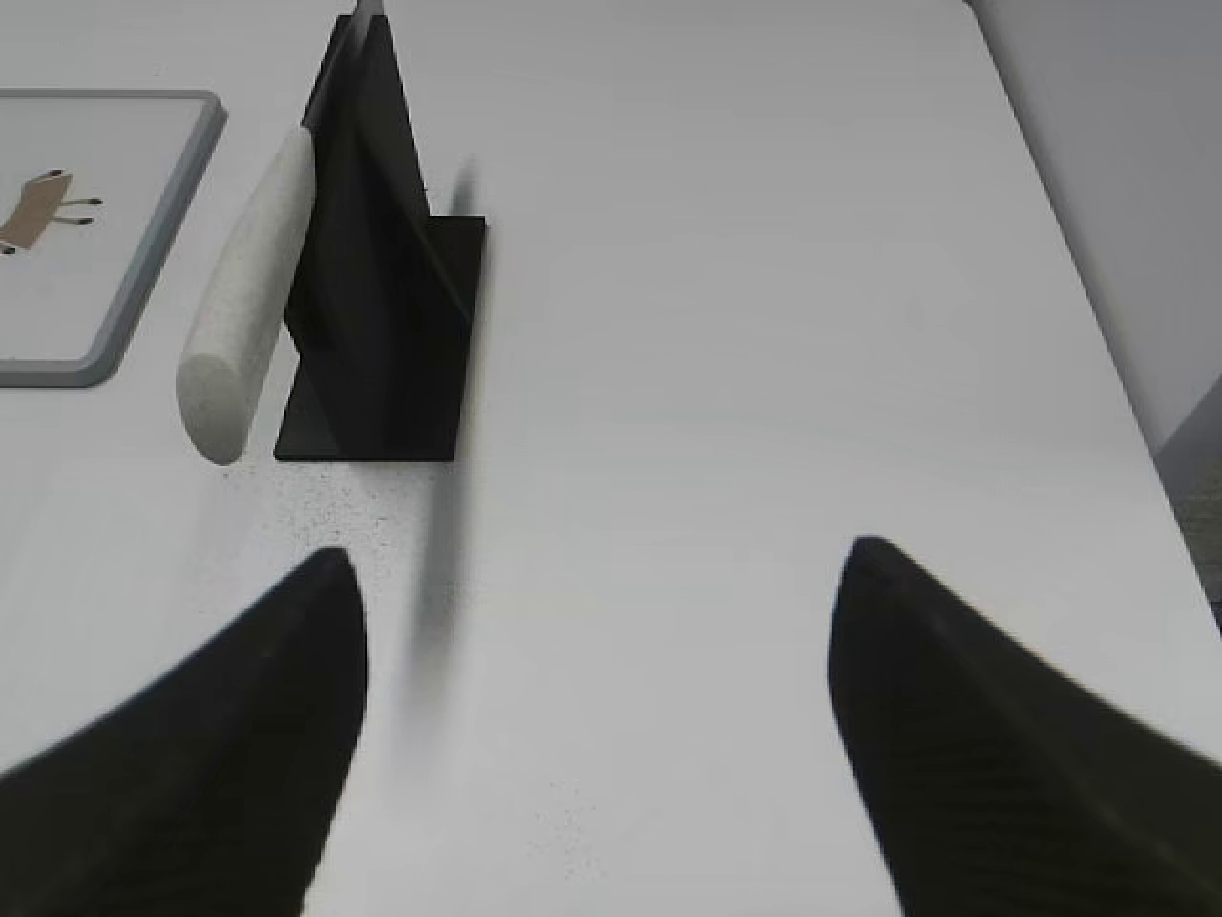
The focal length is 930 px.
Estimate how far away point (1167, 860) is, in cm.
6.2
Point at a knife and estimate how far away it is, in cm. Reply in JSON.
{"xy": [256, 289], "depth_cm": 27.7}
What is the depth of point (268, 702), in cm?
8.7
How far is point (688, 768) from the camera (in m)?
0.34
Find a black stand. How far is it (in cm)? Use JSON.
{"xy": [382, 266], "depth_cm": 39.9}
